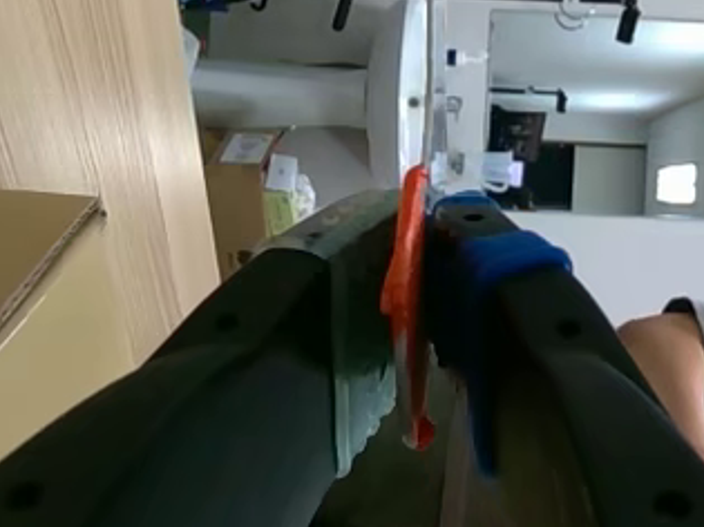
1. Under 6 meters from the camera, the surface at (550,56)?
Yes
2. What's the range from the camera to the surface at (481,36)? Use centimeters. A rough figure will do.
Maybe 229 centimeters.
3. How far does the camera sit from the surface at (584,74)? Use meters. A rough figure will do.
2.33 meters.
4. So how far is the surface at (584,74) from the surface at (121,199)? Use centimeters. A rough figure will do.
Just about 208 centimeters.
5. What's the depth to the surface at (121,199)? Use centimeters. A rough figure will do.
Around 46 centimeters.
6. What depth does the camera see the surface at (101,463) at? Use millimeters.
The camera is 71 millimeters from the surface at (101,463).
